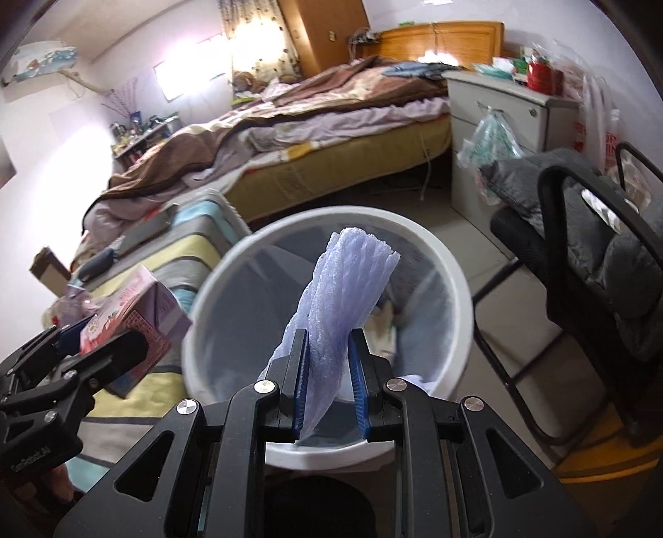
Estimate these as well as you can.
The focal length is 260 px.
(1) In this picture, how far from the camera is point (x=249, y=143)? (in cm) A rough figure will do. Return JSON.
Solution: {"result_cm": 75}
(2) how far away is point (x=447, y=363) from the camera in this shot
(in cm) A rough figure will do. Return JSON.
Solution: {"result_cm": 14}
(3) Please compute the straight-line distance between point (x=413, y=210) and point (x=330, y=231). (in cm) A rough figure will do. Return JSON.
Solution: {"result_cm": 83}
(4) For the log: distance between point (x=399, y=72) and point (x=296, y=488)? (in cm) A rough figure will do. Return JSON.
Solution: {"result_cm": 125}
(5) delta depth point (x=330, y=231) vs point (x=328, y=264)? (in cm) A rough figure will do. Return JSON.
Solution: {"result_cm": 16}
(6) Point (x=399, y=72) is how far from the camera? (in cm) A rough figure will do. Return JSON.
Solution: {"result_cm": 76}
